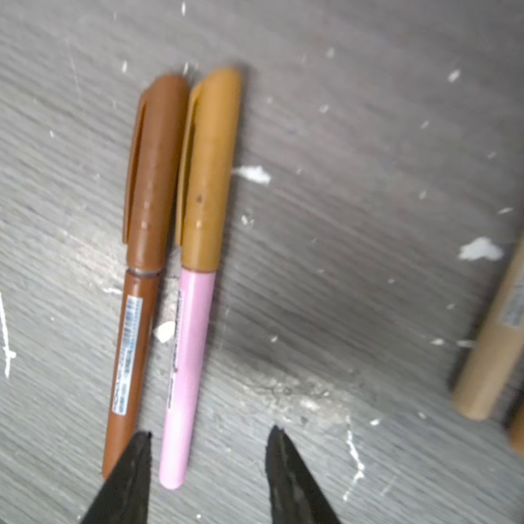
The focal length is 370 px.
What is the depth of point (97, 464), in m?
0.15
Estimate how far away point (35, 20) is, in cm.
12.7
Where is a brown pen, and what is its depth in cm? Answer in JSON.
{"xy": [164, 99], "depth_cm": 11.1}
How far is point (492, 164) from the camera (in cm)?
10.9
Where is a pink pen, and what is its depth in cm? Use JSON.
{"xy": [208, 151], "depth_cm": 11.1}
